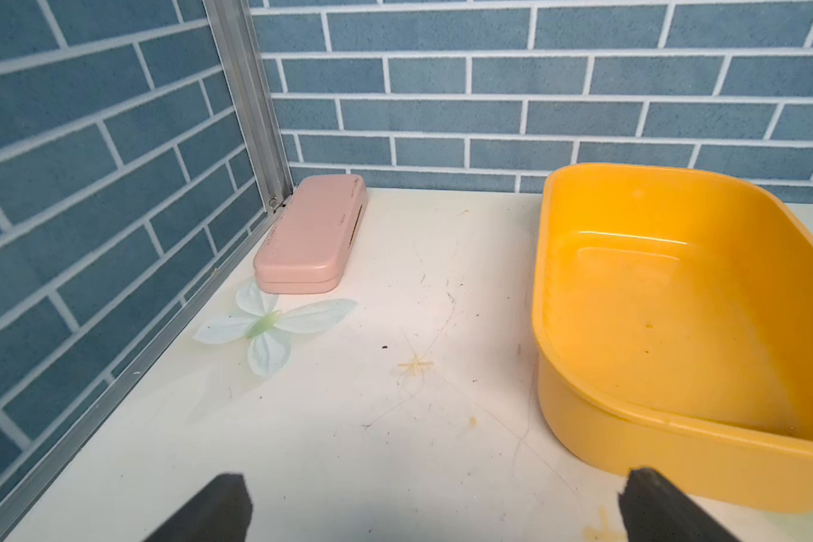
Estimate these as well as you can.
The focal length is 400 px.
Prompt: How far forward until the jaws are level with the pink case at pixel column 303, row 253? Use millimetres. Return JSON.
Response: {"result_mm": 226}

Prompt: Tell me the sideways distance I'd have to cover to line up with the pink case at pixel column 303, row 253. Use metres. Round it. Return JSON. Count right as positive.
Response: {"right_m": -0.11}

